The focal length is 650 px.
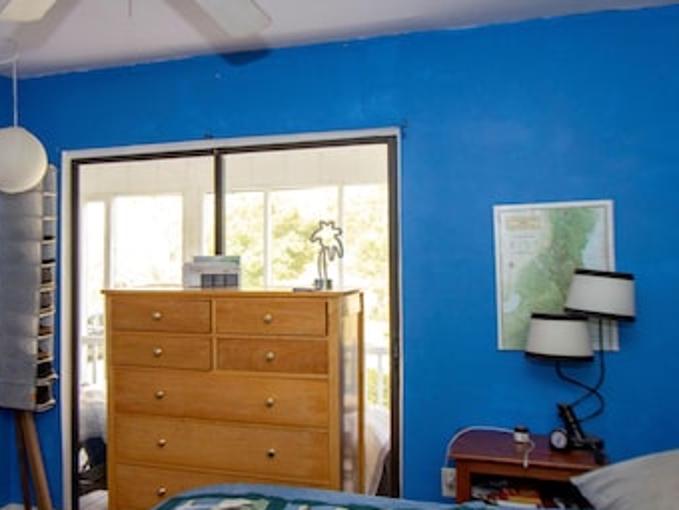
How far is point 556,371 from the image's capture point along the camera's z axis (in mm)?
2912

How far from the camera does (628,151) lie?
2.90 metres

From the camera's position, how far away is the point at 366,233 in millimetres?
3214

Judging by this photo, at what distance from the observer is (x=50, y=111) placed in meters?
3.50

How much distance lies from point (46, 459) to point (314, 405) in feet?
5.77

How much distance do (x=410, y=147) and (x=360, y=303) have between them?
2.51 feet

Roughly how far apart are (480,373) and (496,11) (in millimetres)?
1558

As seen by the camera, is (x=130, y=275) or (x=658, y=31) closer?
(x=658, y=31)

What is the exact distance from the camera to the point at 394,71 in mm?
3114

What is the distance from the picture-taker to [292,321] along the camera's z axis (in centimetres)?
277

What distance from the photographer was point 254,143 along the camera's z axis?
129 inches

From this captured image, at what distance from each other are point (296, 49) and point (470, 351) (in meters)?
1.66

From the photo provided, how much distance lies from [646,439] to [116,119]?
9.67 feet

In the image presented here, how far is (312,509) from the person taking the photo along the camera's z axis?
203 cm

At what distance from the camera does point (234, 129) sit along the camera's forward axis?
3.29 m

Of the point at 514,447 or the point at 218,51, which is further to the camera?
the point at 218,51

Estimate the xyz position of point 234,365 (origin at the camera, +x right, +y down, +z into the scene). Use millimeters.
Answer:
(-471, 489, 2829)

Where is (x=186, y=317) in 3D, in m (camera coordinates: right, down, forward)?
(-0.70, 0.28, 2.88)

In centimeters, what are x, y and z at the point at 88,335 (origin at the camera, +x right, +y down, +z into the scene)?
(-143, 46, 354)

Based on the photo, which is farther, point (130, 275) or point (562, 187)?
point (130, 275)

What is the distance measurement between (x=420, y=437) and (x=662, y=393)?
100 centimetres
